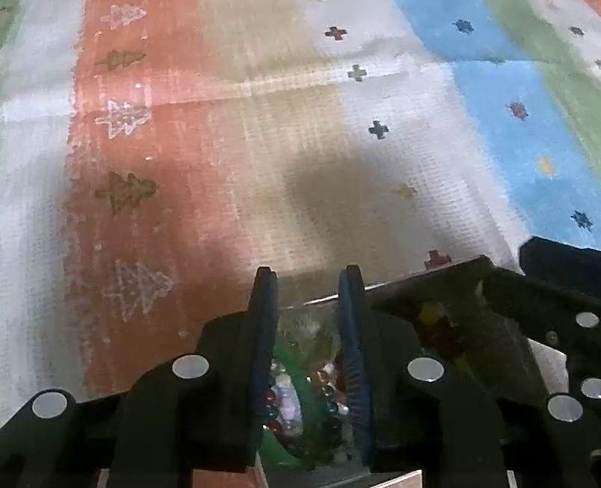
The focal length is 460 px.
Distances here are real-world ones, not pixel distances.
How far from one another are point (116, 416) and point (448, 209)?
11.29 inches

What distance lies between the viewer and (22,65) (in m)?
0.322

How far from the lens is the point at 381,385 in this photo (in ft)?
0.259

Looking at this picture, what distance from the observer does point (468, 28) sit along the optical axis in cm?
41.3

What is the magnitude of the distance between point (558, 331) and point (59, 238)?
0.898 ft

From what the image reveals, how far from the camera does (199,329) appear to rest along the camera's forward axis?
10.13 inches

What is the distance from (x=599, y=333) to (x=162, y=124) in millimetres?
302

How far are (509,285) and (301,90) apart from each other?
10.01 inches

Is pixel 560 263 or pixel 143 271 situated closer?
pixel 560 263

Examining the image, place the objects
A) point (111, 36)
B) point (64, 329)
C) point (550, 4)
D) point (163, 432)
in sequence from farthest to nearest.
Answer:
point (550, 4), point (111, 36), point (64, 329), point (163, 432)

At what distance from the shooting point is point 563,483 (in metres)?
0.052

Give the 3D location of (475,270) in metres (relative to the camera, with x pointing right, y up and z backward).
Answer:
(0.092, -0.016, -0.233)

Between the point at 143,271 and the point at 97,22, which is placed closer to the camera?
the point at 143,271

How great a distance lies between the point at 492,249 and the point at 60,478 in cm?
30.4

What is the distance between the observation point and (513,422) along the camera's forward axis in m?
0.071

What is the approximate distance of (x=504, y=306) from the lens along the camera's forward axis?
5.93 inches

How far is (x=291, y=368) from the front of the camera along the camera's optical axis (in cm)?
25.4

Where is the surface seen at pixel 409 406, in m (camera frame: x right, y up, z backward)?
(0.018, -0.029, -0.075)

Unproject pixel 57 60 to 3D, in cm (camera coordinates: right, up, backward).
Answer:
(-21.0, 14.8, -32.9)

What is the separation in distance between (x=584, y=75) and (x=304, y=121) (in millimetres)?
336

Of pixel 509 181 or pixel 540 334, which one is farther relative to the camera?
pixel 509 181

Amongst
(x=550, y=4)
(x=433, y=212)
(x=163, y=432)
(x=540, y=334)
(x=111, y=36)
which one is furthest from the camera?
(x=550, y=4)

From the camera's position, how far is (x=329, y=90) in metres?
0.353
